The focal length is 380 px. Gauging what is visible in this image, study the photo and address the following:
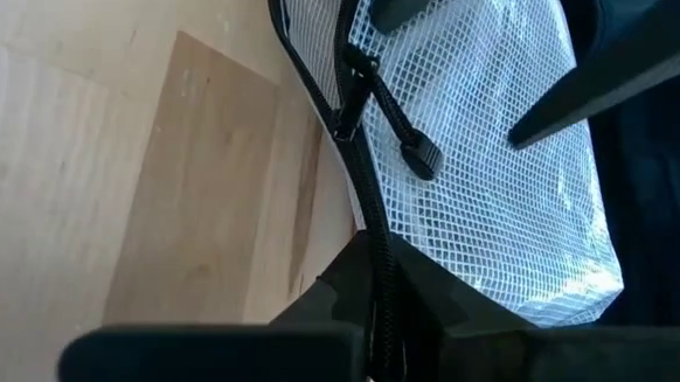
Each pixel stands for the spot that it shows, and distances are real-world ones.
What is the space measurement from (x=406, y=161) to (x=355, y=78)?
2.9 centimetres

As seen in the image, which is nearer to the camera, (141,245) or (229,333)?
(229,333)

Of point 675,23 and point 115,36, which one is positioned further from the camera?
point 115,36

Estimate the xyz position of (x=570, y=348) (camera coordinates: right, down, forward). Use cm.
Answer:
(2.1, 1.5, 3.5)

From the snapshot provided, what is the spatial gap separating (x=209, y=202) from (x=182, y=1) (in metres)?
0.067

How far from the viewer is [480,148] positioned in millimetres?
141

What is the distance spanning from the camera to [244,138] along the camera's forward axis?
0.451ft

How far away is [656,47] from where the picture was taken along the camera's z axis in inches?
2.97

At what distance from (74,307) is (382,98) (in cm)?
9.9

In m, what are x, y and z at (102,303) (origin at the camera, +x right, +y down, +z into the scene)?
(-0.063, 0.030, 0.100)

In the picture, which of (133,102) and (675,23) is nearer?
(675,23)

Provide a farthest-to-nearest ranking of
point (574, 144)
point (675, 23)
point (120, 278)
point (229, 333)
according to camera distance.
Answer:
point (574, 144) → point (120, 278) → point (675, 23) → point (229, 333)

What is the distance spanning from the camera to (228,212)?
0.130 meters

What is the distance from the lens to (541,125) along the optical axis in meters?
0.113

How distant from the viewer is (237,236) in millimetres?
132

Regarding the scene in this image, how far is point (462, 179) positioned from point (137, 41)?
113 mm

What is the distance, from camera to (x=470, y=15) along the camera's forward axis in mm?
137

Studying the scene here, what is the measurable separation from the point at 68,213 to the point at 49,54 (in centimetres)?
4.1

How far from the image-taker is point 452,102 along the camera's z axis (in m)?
0.134

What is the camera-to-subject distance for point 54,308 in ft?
0.305

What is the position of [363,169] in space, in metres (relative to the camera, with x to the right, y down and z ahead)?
(0.007, -0.006, 0.103)

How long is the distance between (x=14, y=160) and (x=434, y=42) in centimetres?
12.4

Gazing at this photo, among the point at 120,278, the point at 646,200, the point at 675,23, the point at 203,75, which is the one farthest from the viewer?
the point at 646,200
